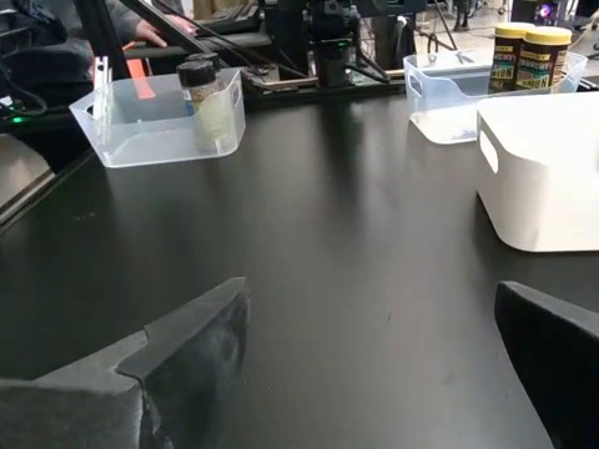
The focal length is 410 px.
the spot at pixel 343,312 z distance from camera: 10.9 inches.
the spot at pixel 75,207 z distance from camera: 18.5 inches.
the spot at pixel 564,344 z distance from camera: 2.9 inches.
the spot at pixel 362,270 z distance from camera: 12.3 inches.
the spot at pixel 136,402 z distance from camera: 2.4 inches.
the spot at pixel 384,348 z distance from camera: 9.7 inches.
